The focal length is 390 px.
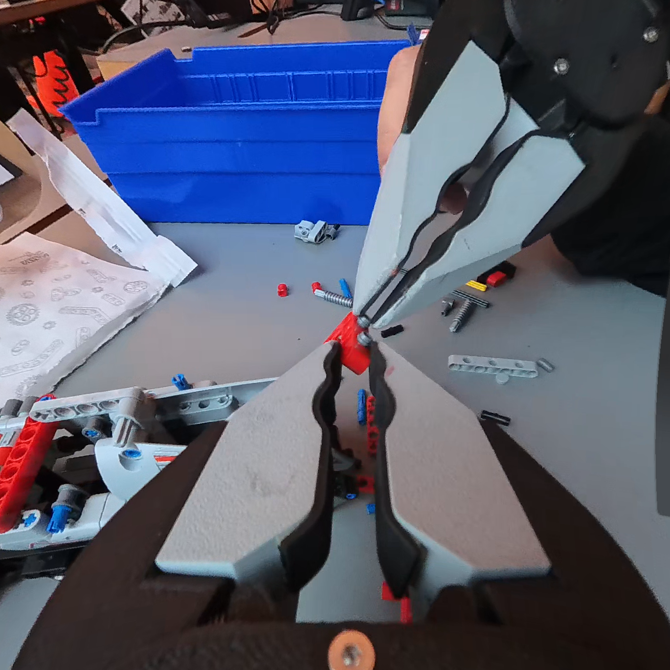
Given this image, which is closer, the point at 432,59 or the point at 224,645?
the point at 224,645

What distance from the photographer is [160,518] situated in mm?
69

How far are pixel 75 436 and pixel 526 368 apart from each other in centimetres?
24.4

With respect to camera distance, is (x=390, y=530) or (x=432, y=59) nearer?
(x=390, y=530)

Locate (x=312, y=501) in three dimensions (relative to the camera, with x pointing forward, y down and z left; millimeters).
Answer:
(71, 32, 4)

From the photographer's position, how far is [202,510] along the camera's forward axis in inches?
2.78

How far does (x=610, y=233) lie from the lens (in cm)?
26.6

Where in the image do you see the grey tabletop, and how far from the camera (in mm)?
(597,421), 214 mm

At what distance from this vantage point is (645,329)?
0.263 m

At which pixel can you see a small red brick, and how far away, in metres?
[351, 345], 0.142 metres

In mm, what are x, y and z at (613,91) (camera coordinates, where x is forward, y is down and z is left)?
(155, -88, -105)

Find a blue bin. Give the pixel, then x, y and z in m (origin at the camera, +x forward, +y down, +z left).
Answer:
(241,142), at (0.351, -0.151, 0.074)

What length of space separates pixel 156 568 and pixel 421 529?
0.146ft

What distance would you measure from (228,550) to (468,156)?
0.484 ft

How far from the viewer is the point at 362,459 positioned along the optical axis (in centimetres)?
21.1

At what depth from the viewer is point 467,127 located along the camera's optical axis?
0.491 ft

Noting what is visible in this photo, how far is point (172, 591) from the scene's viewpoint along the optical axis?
5.7 cm

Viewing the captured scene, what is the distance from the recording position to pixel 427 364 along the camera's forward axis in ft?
0.849

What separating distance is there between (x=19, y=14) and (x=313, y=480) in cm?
208.2
